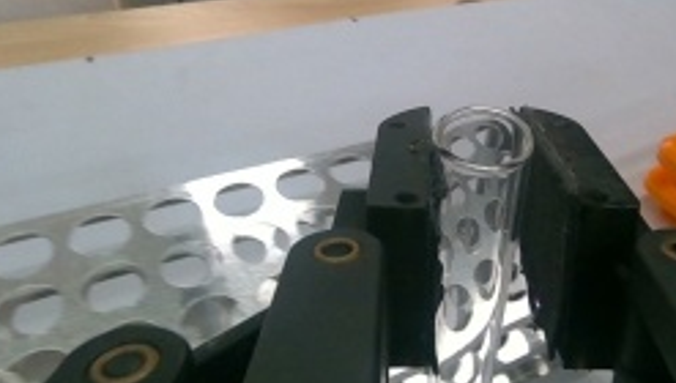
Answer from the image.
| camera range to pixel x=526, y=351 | 22 cm. |
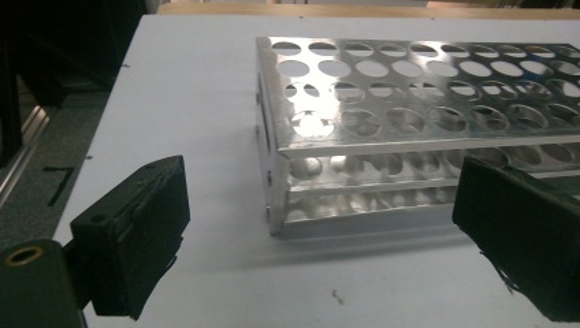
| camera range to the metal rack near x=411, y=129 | 14 cm. |
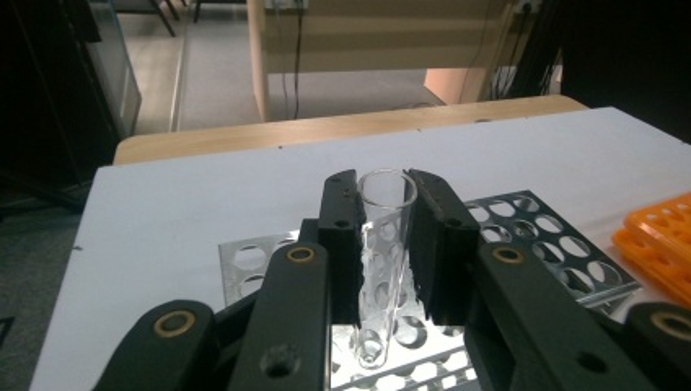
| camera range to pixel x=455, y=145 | 48 cm. |
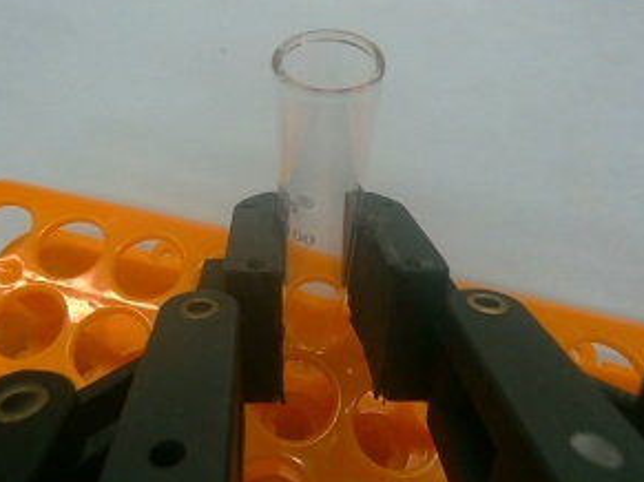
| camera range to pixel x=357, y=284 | 9 cm. |
